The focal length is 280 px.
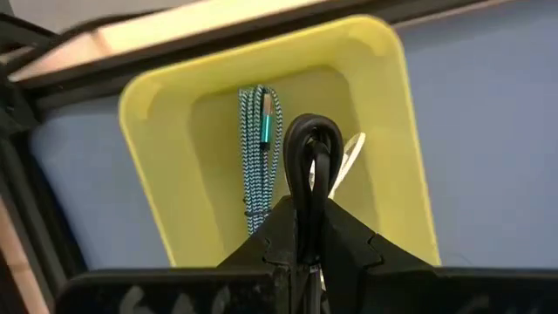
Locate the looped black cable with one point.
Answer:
(311, 157)

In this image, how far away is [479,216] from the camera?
0.214 m

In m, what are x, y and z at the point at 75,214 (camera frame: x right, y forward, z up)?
(-0.148, 0.201, -0.039)

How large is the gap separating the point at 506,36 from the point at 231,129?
0.205 m

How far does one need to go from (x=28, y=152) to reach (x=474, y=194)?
1.041 ft

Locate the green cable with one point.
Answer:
(257, 139)

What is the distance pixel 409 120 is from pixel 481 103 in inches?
4.24

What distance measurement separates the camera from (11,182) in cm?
18.2

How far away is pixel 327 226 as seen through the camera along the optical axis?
0.080 meters

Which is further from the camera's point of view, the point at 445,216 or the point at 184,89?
the point at 445,216

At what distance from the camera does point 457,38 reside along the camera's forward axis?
0.196 metres

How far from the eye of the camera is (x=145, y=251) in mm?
208

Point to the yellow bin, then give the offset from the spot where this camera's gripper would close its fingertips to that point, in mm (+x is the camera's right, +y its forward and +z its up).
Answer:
(166, 131), offset (-78, 57, 36)

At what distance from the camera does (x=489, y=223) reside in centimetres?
21.5

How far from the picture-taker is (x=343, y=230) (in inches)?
2.95

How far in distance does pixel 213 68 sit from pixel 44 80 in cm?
11.8

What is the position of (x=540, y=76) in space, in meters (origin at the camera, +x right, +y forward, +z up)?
(0.187, 0.202, 0.060)

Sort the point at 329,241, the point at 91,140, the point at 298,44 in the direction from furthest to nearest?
the point at 91,140
the point at 298,44
the point at 329,241

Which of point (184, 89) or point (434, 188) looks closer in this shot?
point (184, 89)

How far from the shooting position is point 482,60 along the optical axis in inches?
7.83
